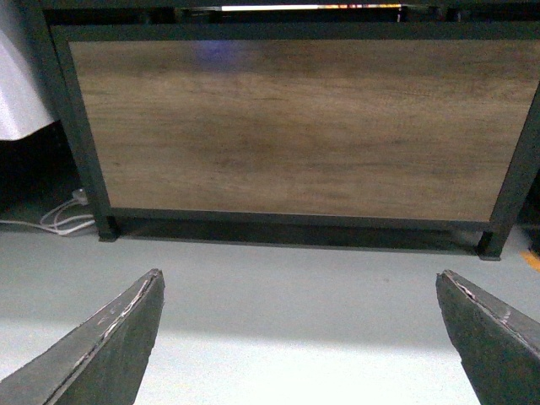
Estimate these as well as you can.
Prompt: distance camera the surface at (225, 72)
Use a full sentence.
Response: From the lens, the surface at (225, 72) is about 68.7 centimetres away.

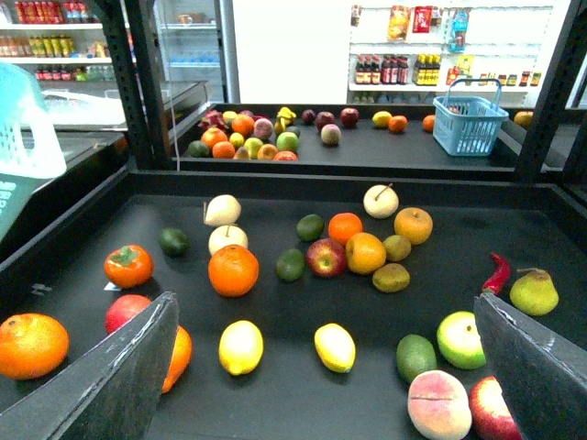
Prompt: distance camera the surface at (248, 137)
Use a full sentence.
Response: From the lens, the surface at (248, 137) is about 160.8 centimetres away.

